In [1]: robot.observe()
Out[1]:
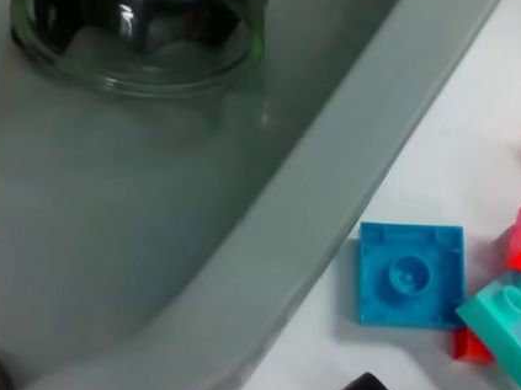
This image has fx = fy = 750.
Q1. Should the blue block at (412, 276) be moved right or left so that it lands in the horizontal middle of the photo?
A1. Left.

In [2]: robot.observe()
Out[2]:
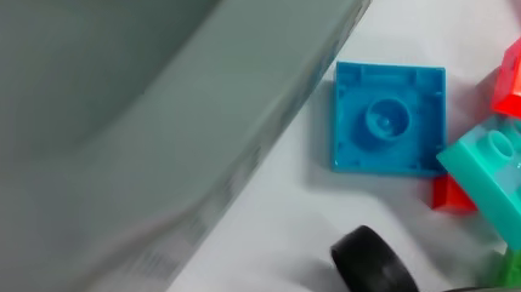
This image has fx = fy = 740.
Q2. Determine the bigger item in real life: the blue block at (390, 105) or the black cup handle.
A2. The blue block.

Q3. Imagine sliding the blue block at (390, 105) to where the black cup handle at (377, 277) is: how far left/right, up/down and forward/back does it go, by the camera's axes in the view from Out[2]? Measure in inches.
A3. Left: 0.5 in; down: 1.6 in; back: 1.5 in.

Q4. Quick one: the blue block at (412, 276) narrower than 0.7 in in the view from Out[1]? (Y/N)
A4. N.

